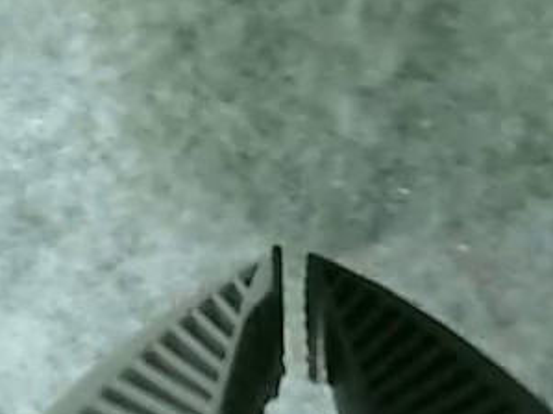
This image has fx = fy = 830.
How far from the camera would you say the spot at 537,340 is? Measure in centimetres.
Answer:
About 13.1 cm.
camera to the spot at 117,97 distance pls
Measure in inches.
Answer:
About 4.9 in.
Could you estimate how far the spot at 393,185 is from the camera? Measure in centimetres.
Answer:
About 12.4 cm.
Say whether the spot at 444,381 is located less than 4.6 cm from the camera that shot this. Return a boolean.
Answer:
False
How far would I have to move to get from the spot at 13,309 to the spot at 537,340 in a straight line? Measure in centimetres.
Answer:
About 8.3 cm.
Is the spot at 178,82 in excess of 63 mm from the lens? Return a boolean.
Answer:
True
